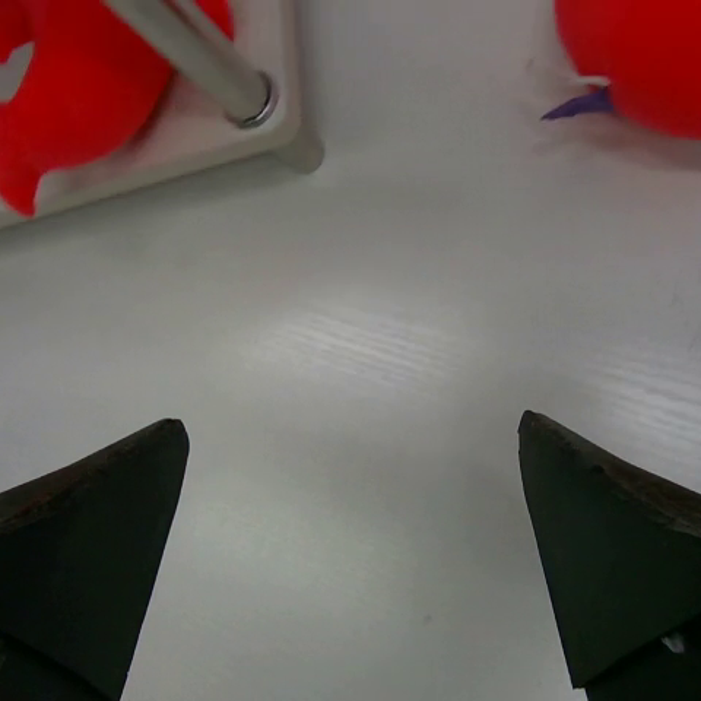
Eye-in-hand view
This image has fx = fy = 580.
Q: How far away along the pointing direction is the toy at pixel 94,83 from the gripper fingertips?
A: 180mm.
Q: Relative to my fingertips, how far to the side is the toy at pixel 94,83?
A: 119mm to the left.
